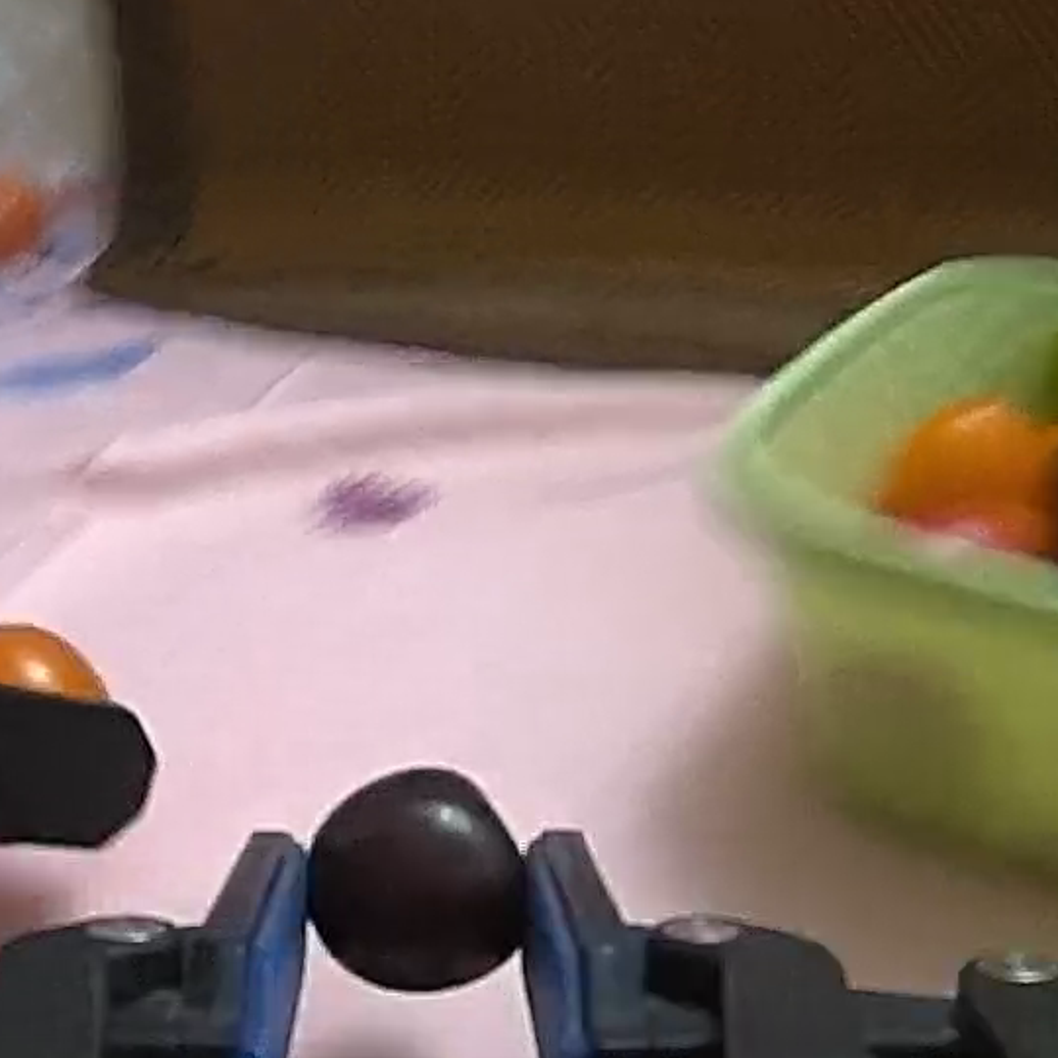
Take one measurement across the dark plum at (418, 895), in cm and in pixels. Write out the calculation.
Real size ≈ 2.2 cm
Opposite edges: (418, 769), (418, 992)
Size in the image = 992 − 769 = 223 px
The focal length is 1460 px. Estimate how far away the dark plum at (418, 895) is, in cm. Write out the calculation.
Depth = focal length × real size / size in the image = 1460 × 2.2 / 223 = 14.4 cm
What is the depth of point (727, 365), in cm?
40.3
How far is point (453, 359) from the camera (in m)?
0.42
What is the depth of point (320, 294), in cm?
45.5
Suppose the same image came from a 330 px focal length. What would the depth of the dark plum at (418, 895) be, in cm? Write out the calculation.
Depth = focal length × real size / size in the image = 330 × 2.2 / 223 = 3.3 cm
